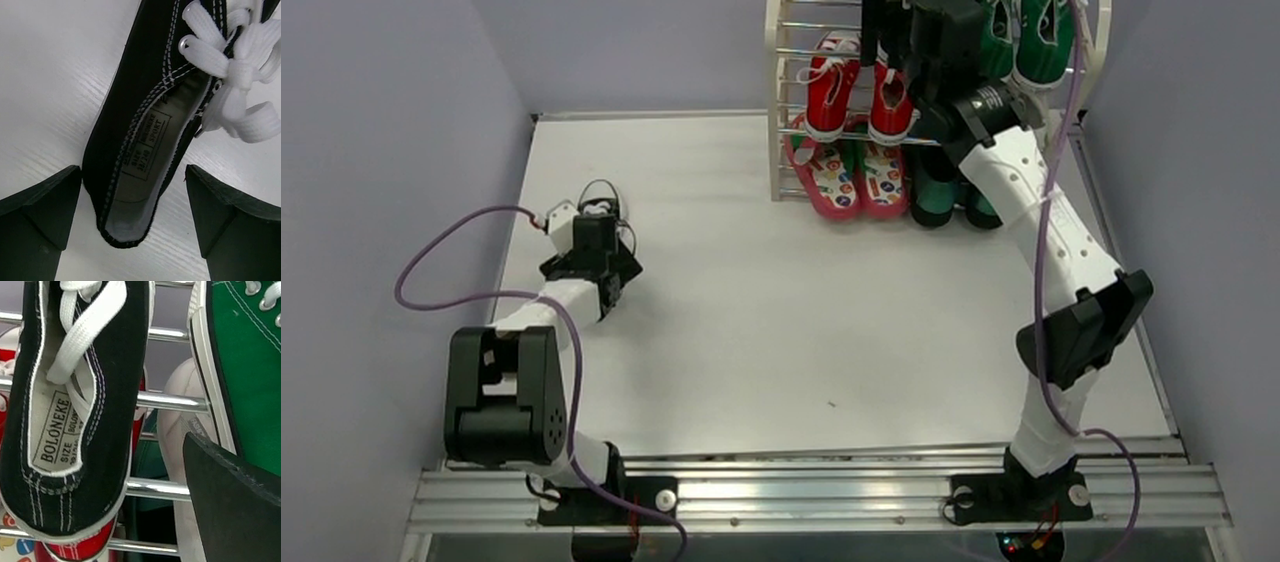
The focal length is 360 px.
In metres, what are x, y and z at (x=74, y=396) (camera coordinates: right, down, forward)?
(-0.029, -0.011, 0.158)

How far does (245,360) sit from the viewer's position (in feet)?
0.671

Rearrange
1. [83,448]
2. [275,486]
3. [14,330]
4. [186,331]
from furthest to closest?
[14,330], [186,331], [83,448], [275,486]

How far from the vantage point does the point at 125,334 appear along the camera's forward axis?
0.615 ft

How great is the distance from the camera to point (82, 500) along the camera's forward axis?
0.484 feet

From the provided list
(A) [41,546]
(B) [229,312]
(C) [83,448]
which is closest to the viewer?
(C) [83,448]

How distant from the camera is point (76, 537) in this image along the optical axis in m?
0.154

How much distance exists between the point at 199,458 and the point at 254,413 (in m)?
0.069

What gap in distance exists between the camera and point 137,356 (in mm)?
191

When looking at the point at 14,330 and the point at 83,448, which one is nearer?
the point at 83,448

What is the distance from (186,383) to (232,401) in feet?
0.596

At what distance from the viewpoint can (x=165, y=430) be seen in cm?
37.2

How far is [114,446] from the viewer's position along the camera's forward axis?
0.155 meters

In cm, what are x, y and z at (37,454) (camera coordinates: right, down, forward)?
(-4.3, 1.4, 14.9)

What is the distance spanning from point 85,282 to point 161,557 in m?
0.334

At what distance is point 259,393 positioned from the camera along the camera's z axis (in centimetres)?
19.2

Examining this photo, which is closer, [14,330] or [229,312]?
[229,312]

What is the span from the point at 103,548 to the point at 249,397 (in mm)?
185

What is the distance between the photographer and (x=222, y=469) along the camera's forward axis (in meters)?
0.111

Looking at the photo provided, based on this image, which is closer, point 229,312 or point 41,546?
point 229,312

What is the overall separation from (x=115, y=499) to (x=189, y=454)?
0.039 metres

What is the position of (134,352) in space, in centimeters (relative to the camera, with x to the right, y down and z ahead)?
(-0.3, -3.6, 18.9)

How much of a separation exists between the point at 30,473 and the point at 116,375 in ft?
0.190
